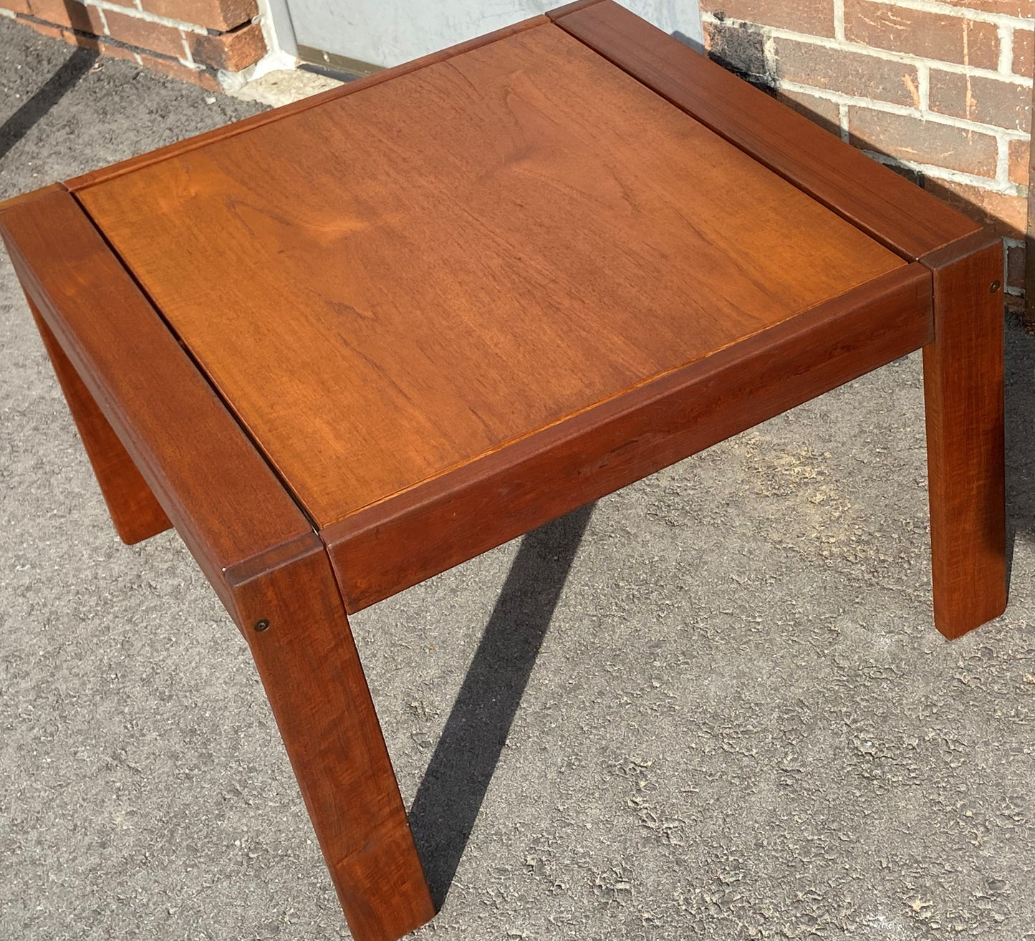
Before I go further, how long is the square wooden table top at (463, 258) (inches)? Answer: Roughly 28 in.
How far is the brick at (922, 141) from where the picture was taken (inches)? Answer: Roughly 97 in.
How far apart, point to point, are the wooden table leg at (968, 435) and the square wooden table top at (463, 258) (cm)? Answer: Roughly 51 cm.
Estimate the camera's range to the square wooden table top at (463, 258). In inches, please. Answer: Roughly 80 in.
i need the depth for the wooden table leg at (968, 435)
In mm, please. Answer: Roughly 2031 mm.
